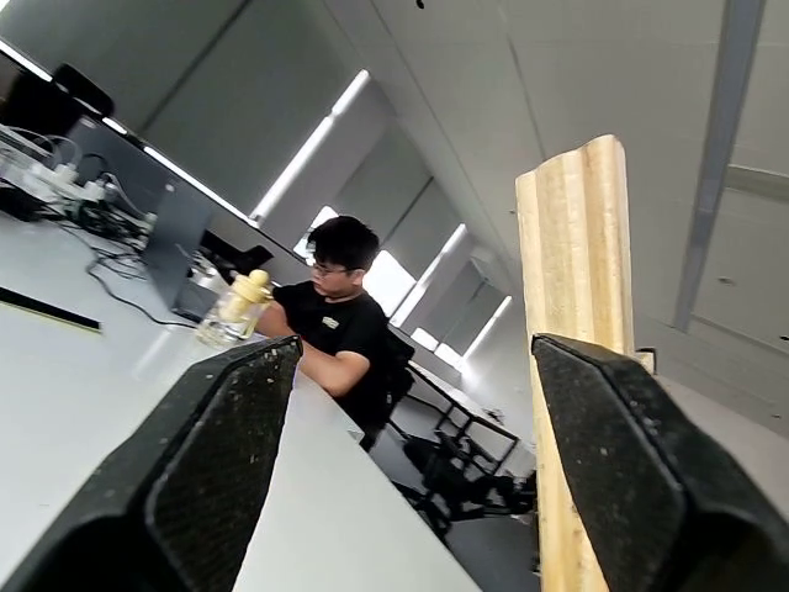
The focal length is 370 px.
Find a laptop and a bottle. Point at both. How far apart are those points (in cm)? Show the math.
Laptop: at (185, 301), depth ≈ 88.0 cm
Bottle: at (228, 323), depth ≈ 77.9 cm
Gap across the image ≈ 15.7 cm
Depth gap = 88.0 − 77.9 = 10.1 cm
Straight-line distance = √(gap across the image² + depth gap²) = √(15.7² + 10.1²) = 18.7 cm
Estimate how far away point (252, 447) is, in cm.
7.5
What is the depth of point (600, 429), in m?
0.067
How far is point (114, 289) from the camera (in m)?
0.713
